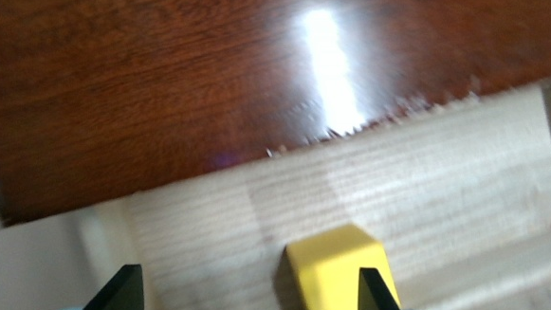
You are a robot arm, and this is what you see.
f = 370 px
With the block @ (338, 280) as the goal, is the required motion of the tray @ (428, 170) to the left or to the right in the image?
left
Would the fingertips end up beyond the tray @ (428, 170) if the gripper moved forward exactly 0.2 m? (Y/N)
Y
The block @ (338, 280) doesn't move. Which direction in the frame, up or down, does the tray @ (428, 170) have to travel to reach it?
down
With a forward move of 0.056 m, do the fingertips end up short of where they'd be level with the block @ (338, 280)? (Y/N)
N
